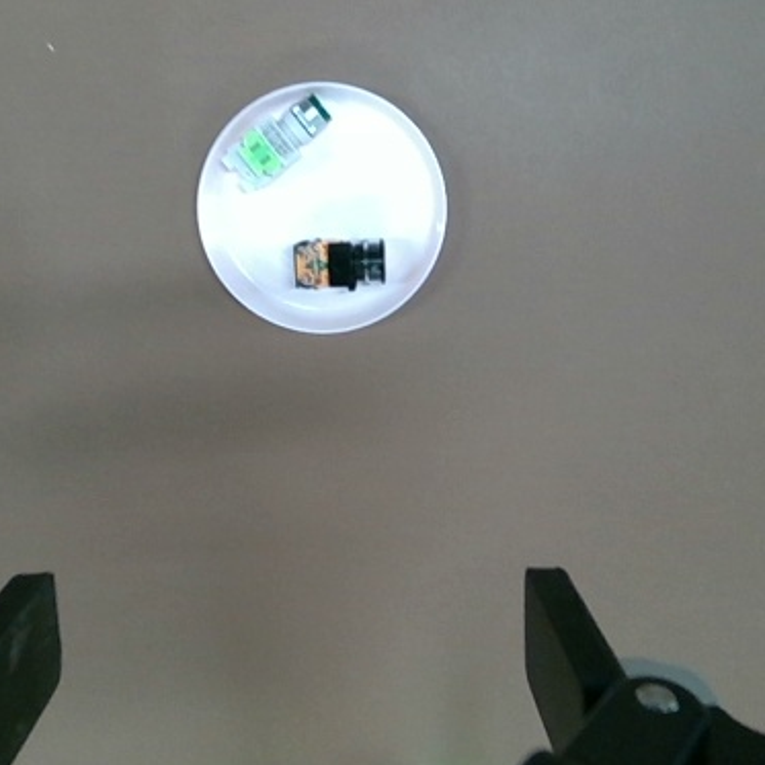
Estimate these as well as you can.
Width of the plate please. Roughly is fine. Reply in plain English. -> The plate is approximately 185 millimeters in width.
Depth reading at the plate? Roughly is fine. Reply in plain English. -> The depth of the plate is 598 millimeters.
